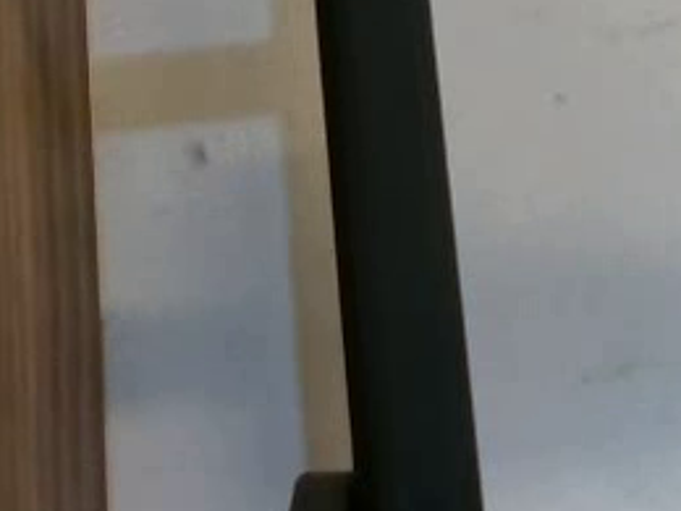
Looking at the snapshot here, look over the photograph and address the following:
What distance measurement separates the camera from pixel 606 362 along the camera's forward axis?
25.8 centimetres

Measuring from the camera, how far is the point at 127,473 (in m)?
0.261

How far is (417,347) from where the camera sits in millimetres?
166

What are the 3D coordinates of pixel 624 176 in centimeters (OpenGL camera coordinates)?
(4.8, 1.3, -26.6)

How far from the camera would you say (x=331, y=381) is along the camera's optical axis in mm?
261

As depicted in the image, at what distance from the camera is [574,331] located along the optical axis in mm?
260

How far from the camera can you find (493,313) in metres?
0.262

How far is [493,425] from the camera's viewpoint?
0.843 ft

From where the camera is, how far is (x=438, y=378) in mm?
165

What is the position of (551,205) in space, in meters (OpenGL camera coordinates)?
(0.036, 0.008, -0.266)

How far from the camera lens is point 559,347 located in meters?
0.259

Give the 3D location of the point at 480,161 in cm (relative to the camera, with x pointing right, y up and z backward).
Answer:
(2.4, 1.6, -27.0)
